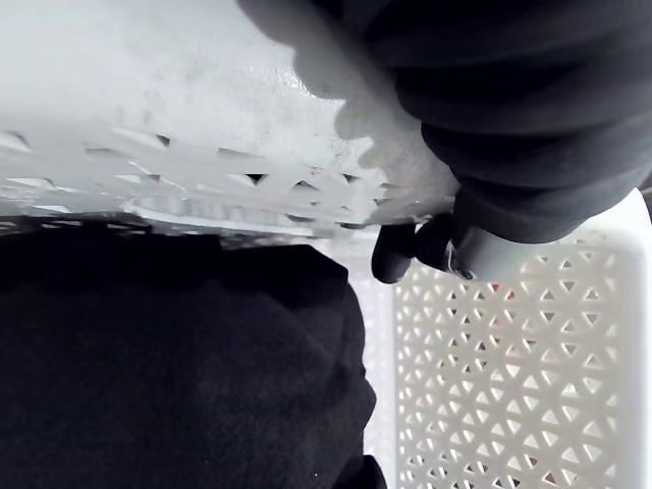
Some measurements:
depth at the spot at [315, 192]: 8.3 cm
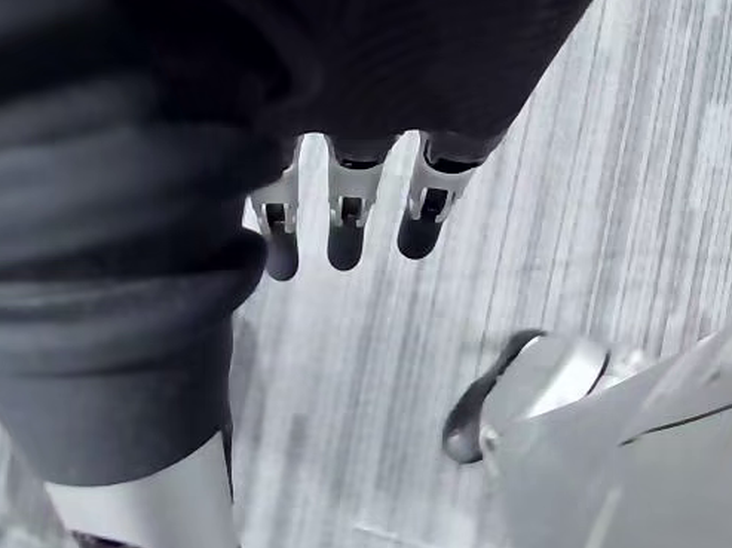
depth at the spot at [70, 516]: 5.7 cm
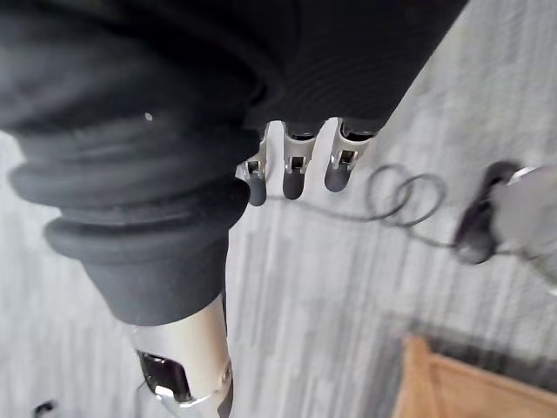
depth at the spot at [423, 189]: 53.2 cm
